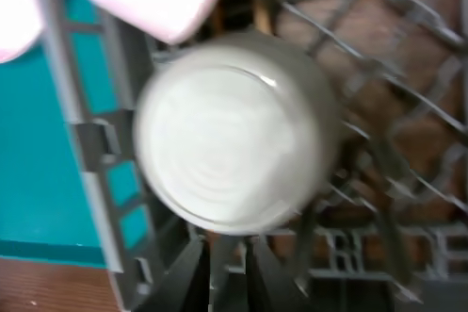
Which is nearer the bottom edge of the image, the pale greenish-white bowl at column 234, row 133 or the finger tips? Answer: the finger tips
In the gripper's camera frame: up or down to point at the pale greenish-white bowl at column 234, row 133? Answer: up
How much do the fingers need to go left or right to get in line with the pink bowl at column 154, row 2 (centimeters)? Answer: left by 3.4
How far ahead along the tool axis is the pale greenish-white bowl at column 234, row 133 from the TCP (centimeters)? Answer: 6.7
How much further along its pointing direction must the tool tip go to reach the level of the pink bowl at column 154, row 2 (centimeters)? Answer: 8.6
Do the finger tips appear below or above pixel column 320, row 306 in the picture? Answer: above
